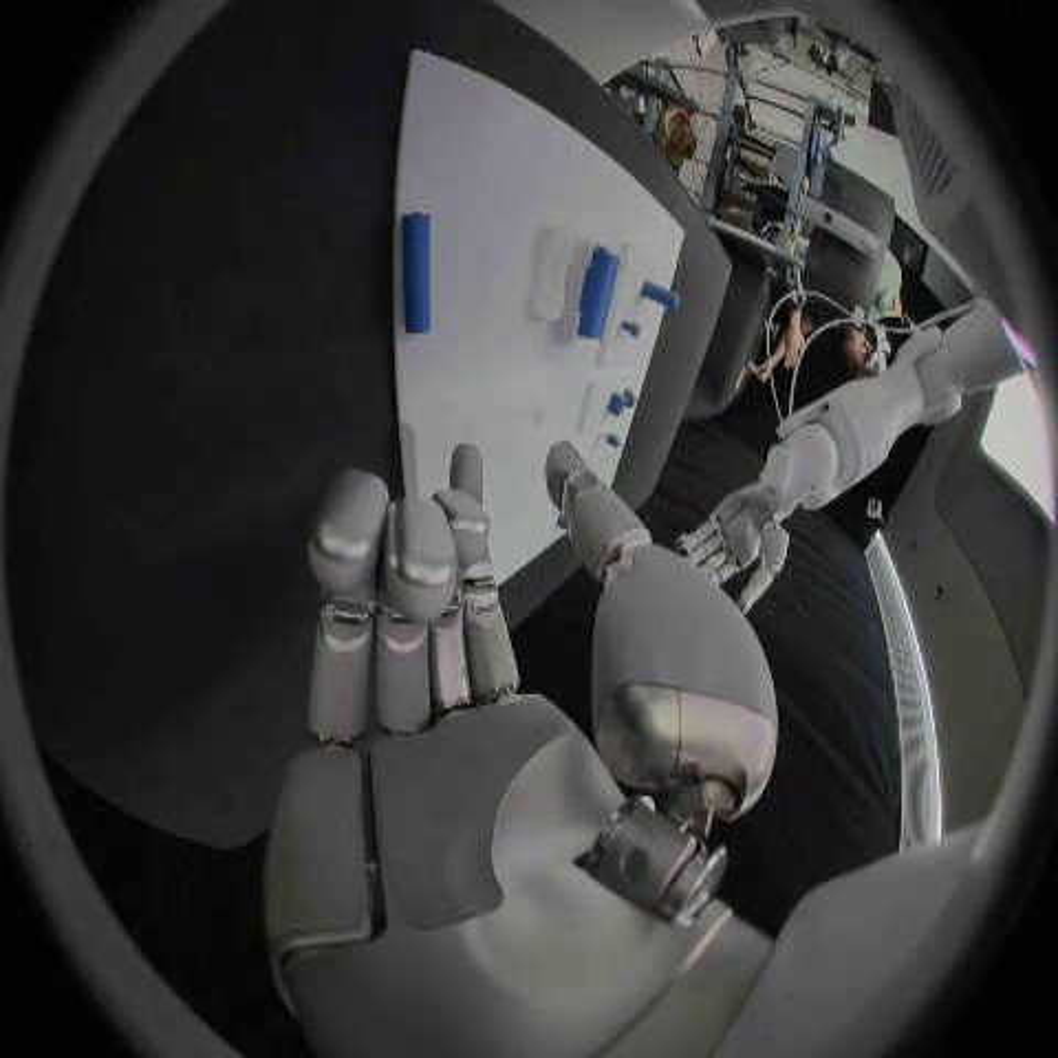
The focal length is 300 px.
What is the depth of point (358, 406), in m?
0.151
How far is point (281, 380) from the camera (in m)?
0.112
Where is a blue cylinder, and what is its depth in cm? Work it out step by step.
Pixel: (600, 276)
Edge pixels: (588, 335), (605, 251)
Size in the image = sqrt((605 - 588)^2 + (335 - 251)^2) = 86 px
True size: about 5.6 cm
Distance from the camera = focal length * true size / size in the image = 300 * 5.6 / 86 = 19.5 cm
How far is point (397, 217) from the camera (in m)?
0.108
